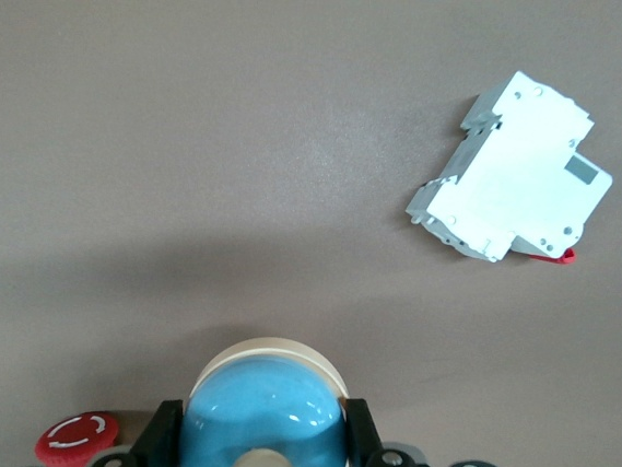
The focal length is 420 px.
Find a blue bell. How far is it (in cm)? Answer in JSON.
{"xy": [263, 442], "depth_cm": 12.4}
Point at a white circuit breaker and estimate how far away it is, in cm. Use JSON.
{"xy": [513, 170], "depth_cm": 18.7}
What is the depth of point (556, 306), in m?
0.230
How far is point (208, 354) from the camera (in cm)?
22.9
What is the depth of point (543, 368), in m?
0.234
